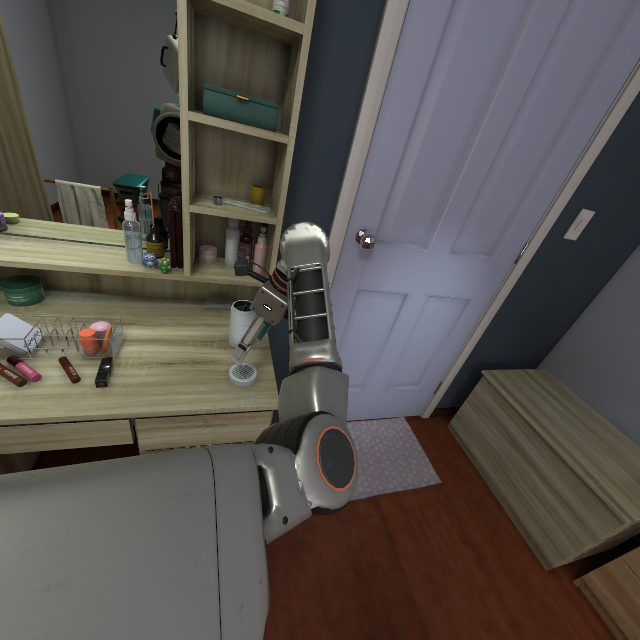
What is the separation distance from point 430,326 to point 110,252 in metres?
1.22

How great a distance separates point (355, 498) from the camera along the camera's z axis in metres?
1.28

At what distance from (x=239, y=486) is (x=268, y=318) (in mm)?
360

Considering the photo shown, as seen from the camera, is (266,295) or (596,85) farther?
(596,85)

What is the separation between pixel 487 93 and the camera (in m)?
0.85

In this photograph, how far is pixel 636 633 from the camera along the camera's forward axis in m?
1.00

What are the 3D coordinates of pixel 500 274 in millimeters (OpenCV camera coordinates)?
(777, -196, 1267)

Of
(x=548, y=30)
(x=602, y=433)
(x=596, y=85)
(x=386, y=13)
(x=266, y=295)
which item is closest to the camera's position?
(x=266, y=295)

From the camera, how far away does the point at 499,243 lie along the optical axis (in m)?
1.18

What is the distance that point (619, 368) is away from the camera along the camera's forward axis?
4.669ft

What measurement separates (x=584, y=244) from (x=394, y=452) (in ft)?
4.25

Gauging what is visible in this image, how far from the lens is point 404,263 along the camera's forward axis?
43.74 inches

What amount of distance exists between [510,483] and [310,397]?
1534mm

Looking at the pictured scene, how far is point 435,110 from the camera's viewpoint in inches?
33.04

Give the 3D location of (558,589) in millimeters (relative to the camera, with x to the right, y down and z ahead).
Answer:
(946, 1069, 1167)

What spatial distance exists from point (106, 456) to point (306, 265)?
1302 mm

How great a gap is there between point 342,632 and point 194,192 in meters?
1.39

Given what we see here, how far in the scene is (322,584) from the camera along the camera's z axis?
1.02 m

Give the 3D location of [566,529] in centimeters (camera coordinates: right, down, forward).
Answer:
(96.5, 82.0, 115.2)

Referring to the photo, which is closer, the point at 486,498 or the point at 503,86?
the point at 503,86

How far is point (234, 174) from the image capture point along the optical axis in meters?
0.78

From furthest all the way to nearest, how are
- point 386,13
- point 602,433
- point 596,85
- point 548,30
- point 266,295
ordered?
1. point 602,433
2. point 596,85
3. point 548,30
4. point 386,13
5. point 266,295

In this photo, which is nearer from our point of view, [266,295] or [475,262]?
[266,295]
